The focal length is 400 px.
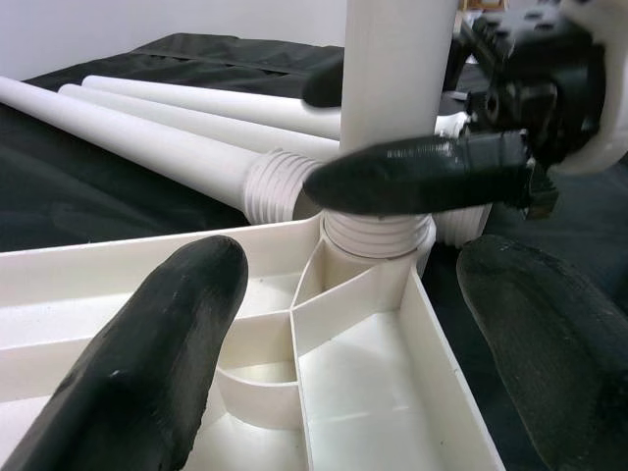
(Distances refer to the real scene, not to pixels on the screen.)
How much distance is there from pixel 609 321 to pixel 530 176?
0.254ft

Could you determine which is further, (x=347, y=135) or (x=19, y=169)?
(x=19, y=169)

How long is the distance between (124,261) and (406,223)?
0.136 meters

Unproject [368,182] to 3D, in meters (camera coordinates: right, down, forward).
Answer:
(0.017, -0.018, 0.135)

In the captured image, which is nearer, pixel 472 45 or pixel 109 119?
pixel 472 45

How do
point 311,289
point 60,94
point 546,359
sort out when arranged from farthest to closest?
point 60,94 > point 311,289 > point 546,359

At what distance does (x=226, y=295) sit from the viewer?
0.081m

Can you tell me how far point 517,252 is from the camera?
0.270 feet

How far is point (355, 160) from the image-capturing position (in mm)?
138

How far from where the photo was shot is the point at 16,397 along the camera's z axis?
16.0cm

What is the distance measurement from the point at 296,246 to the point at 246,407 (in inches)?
3.11

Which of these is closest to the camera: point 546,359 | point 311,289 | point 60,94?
point 546,359

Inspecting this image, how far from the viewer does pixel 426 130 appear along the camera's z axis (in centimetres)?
14.5

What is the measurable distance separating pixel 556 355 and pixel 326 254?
130 millimetres

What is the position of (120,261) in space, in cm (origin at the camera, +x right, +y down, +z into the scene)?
(-9.7, 1.3, 19.3)

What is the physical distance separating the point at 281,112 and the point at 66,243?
17.7 cm

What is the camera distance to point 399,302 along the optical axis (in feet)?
0.617

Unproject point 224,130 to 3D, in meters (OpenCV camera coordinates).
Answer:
(-0.072, -0.079, 0.299)

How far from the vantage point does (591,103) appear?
131mm

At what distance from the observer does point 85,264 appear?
191 millimetres

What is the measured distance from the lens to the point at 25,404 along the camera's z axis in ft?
0.520

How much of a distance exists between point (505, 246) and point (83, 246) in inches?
7.17
